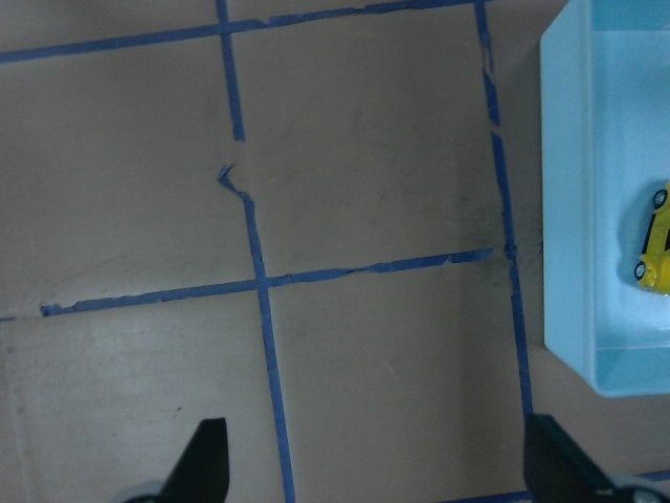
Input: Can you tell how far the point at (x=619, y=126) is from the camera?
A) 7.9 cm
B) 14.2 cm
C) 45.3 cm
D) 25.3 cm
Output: C
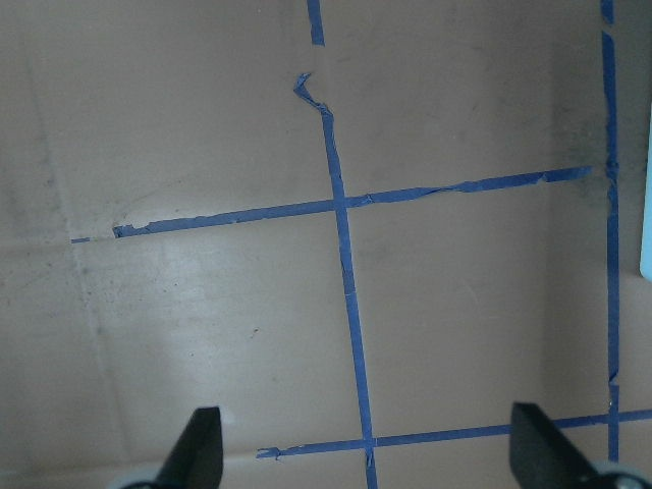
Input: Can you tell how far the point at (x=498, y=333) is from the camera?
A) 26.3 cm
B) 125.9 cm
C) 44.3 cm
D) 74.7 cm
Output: C
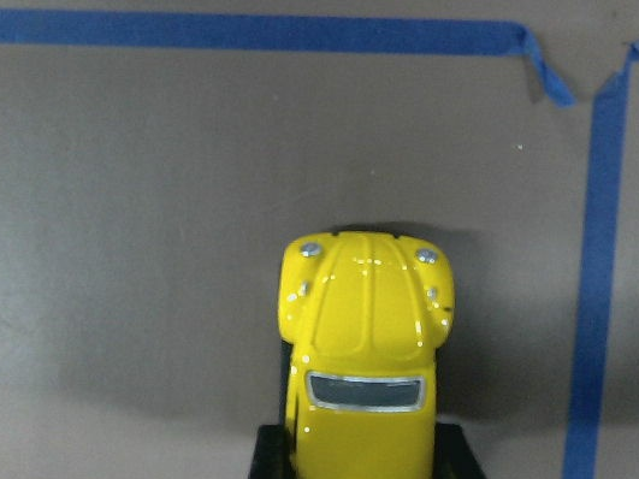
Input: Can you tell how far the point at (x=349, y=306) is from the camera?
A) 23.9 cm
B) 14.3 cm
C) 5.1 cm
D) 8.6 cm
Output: B
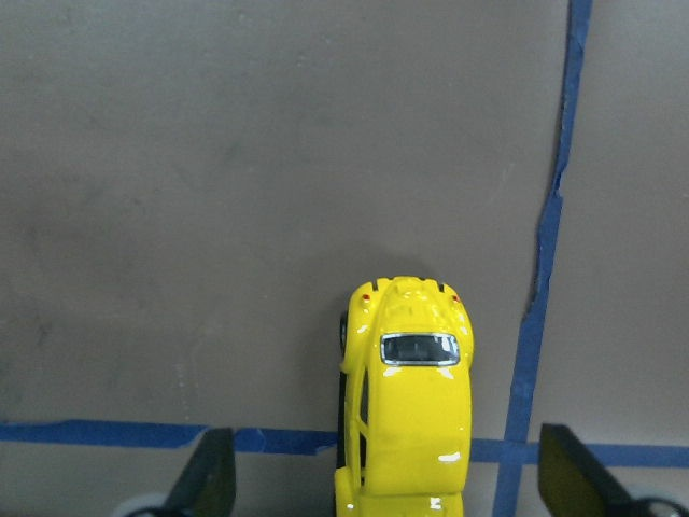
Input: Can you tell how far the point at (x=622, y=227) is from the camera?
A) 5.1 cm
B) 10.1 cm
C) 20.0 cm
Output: C
